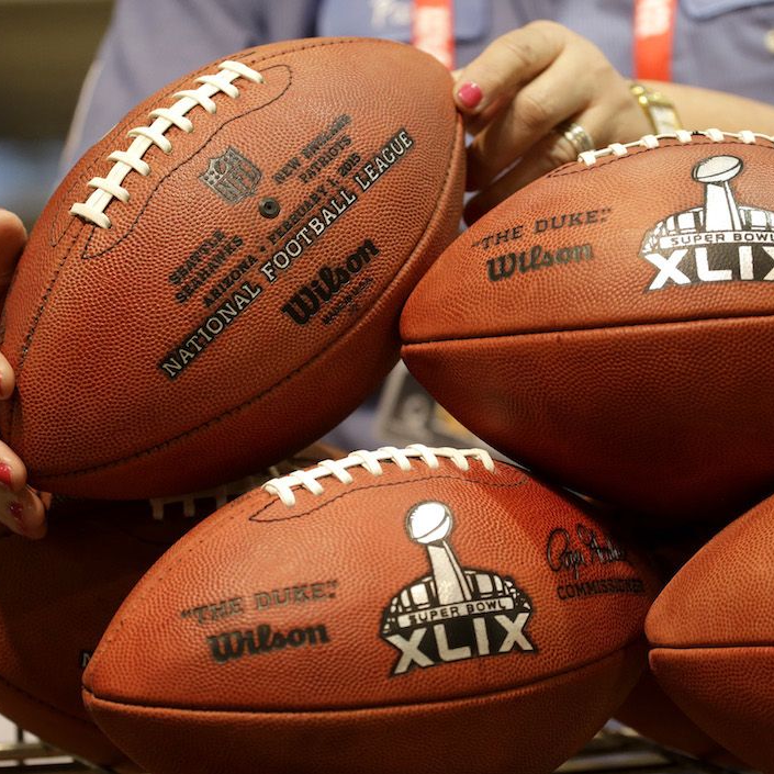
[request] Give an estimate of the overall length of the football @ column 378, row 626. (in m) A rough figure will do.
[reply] approx. 0.26 m
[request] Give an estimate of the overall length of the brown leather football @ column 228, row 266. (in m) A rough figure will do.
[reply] approx. 0.28 m
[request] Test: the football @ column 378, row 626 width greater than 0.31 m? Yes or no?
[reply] no
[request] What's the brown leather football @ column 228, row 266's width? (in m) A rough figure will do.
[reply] approx. 0.18 m
